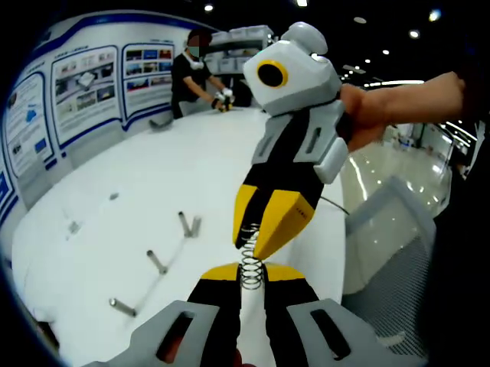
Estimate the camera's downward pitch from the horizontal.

Approximately 34°.

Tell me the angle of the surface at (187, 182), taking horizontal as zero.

Approximately 0°.

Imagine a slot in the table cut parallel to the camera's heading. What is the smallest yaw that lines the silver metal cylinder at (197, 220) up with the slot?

Approximately 2°.

